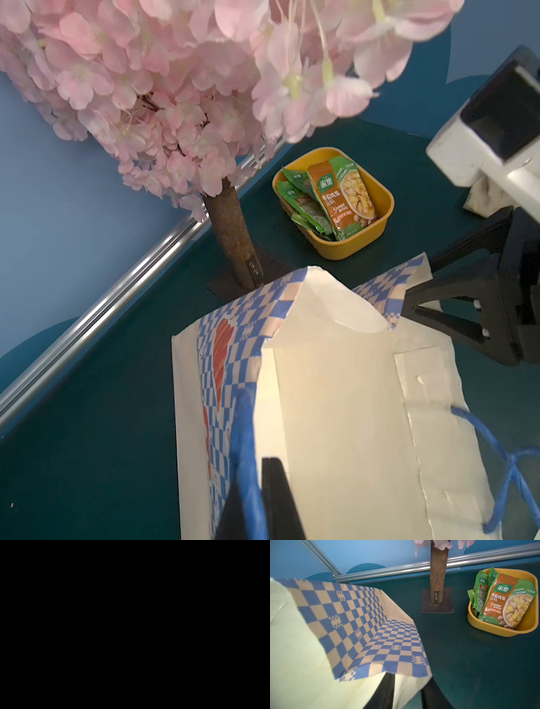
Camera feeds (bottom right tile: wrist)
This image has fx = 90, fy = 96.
the condiment packets near 506,601 camera depth:
29.1 centimetres
the condiment packets near 506,601 distance from point 475,615:
8.6 centimetres
point 431,610 depth from viewpoint:
43.6 centimetres
nearest pick (point 475,615, point 351,567):
point 475,615
proximity winner point 455,556 vs point 376,558:
point 455,556
